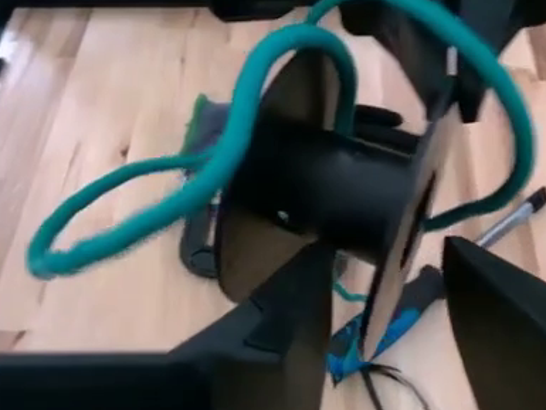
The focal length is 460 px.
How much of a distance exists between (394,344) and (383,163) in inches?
12.06

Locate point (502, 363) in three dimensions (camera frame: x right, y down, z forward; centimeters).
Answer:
(3.7, 2.6, 7.1)

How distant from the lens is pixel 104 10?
0.594 metres

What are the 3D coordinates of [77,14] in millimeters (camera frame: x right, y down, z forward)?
(-239, -236, 596)

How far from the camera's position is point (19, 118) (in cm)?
53.3

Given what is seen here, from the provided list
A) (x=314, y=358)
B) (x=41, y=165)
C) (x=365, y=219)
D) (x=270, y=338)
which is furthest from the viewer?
(x=41, y=165)

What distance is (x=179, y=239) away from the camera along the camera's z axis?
0.445 m

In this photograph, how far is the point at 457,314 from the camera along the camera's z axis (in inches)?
3.55

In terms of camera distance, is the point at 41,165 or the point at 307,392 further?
the point at 41,165

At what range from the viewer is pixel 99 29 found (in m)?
0.580

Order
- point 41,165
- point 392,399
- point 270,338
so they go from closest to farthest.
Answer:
1. point 270,338
2. point 392,399
3. point 41,165

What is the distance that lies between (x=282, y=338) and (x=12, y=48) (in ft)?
2.086

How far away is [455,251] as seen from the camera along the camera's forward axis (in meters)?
0.091

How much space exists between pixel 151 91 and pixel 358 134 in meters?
0.239

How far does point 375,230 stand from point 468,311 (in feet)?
0.098

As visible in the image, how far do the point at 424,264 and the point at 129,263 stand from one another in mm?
264

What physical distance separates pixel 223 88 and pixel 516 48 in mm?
343

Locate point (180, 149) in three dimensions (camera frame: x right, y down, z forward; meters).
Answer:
(-0.092, -0.057, 0.489)

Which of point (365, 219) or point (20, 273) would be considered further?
point (20, 273)

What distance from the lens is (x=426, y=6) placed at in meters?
0.101

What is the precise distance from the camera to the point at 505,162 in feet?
1.422

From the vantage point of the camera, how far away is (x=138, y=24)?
57.6 cm
